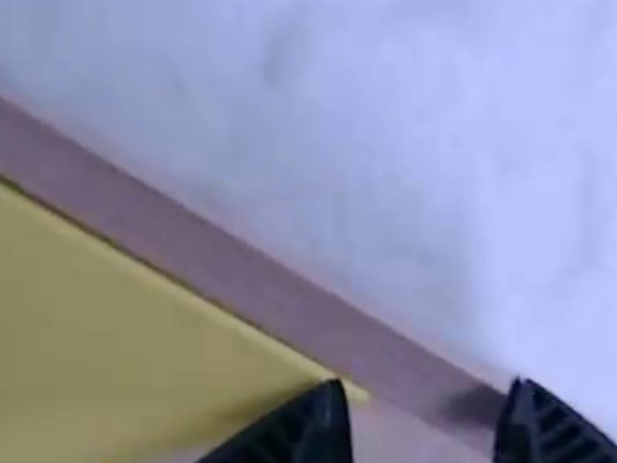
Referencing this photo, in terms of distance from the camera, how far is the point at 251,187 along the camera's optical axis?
0.132 meters

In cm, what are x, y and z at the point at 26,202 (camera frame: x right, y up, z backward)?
(-4.2, 0.4, -13.2)

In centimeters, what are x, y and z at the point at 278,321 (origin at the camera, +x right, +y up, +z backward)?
(-0.5, -1.4, -13.3)

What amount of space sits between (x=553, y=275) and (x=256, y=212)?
4.8cm

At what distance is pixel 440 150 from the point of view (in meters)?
0.129

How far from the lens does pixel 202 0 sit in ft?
0.421

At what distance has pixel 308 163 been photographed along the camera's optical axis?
0.131 metres

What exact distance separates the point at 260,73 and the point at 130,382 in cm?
5.3

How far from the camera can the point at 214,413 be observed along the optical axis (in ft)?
0.447

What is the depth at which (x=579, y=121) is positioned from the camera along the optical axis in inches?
4.99

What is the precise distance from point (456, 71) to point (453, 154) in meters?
0.012

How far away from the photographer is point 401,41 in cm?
12.7

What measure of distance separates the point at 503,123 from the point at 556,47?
0.014 m

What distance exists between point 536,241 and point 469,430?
0.033 metres

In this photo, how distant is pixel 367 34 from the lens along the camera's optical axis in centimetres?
12.7

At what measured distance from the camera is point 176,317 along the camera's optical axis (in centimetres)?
13.4

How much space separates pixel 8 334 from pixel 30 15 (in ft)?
0.158

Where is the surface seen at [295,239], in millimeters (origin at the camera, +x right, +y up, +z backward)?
(-2, -1, -132)
